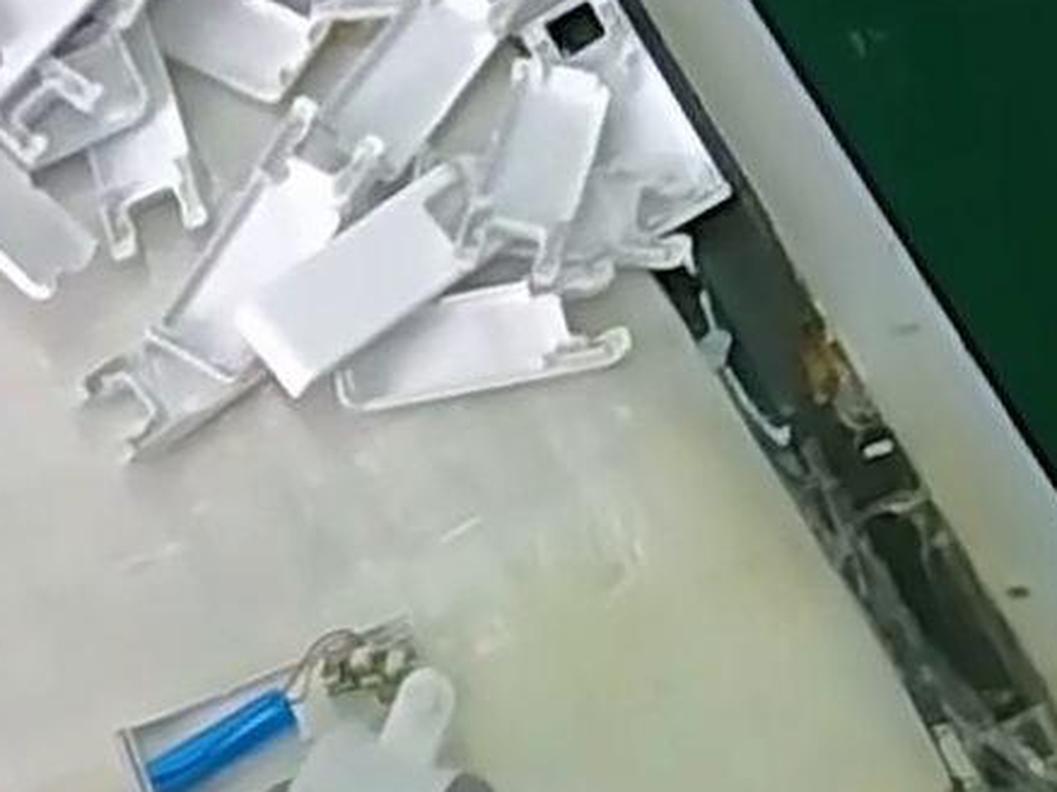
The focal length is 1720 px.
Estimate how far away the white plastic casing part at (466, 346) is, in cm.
62.2
